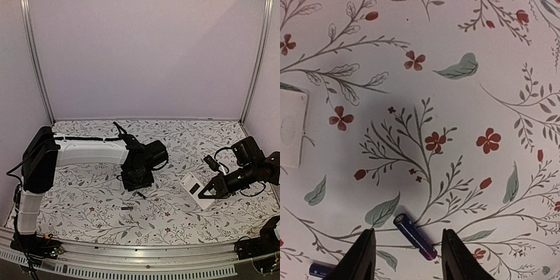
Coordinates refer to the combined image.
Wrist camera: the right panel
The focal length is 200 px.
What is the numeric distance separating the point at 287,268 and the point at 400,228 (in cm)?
12.2

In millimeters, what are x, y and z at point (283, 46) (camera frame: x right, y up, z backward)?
(-86, 59, -96)

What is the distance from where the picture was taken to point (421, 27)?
0.11 metres

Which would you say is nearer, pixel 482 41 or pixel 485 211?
pixel 482 41

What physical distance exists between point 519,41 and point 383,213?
149 millimetres

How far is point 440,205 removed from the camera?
12.8 cm

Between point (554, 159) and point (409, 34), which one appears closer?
point (409, 34)

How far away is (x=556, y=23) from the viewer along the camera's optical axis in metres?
0.12

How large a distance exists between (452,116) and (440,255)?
106mm

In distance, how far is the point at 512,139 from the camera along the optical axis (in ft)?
0.41

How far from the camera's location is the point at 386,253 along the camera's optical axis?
0.429ft

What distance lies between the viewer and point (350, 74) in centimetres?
10.6

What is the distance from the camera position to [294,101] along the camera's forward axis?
0.10 m

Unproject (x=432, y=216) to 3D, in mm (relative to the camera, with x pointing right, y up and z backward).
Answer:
(9, -52, -129)

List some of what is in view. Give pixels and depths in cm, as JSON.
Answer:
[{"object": "flat white panel", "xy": [282, 125], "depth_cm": 10.3}]

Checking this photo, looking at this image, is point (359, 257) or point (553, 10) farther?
point (553, 10)

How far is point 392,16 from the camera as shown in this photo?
0.335 ft
